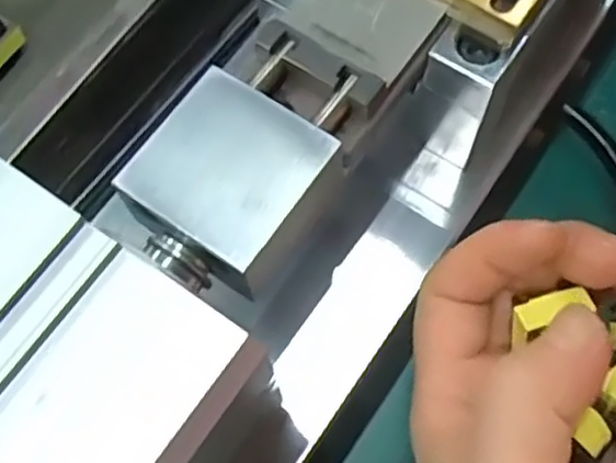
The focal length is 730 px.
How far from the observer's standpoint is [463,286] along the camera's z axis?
0.197 metres

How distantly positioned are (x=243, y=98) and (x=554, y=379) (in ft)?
0.316

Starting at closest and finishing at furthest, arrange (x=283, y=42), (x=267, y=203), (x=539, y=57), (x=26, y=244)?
(x=26, y=244) < (x=267, y=203) < (x=283, y=42) < (x=539, y=57)

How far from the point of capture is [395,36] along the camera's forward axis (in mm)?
195

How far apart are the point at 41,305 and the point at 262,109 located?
7.0 cm

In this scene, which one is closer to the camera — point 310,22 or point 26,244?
point 26,244

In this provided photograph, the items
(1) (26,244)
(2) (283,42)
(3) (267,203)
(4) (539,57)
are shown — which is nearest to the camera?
(1) (26,244)

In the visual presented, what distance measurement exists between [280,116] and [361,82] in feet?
0.075

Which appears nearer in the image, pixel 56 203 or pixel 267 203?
pixel 56 203

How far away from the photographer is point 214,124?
0.583 ft

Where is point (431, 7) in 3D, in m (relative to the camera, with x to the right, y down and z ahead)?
(0.033, -0.061, 0.198)

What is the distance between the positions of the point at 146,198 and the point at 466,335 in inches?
3.63

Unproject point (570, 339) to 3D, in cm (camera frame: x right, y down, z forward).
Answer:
(5.8, 2.4, 16.3)

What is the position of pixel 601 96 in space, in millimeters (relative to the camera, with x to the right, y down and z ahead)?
(160, -74, 403)

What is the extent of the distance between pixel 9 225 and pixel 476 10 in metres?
0.127

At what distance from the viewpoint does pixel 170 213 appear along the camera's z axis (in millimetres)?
170

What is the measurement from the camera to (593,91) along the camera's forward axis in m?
0.404

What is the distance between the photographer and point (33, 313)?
14.5 cm

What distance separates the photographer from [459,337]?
0.198 m

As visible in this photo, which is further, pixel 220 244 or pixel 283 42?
pixel 283 42

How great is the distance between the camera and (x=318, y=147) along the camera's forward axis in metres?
0.175

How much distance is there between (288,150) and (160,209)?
3.3 centimetres

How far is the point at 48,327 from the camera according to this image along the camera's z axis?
0.145m
